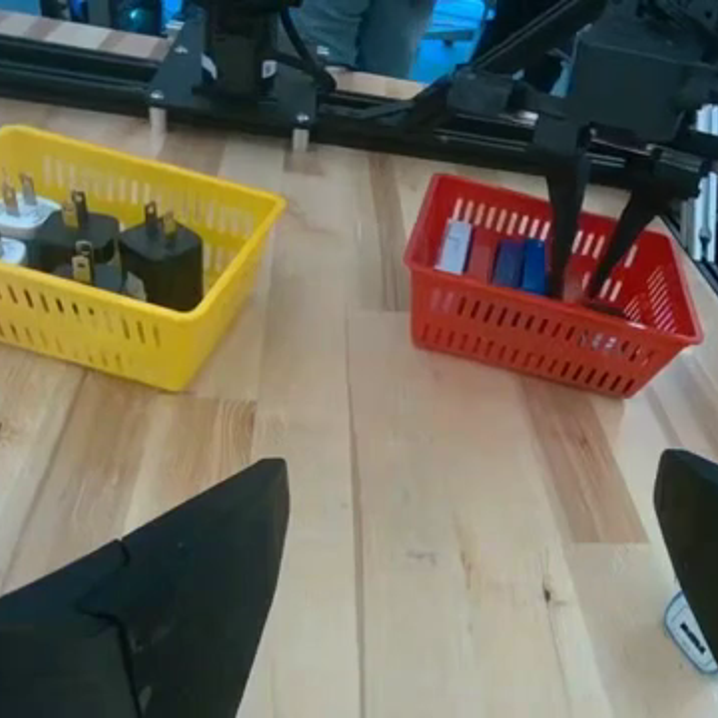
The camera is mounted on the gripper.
<question>From the fingertips, how would one move along the gripper's axes to arrive at the yellow tray at column 58, row 252 in meters? Positive means right and down and forward.</question>
<answer>(-0.176, -0.004, +0.196)</answer>
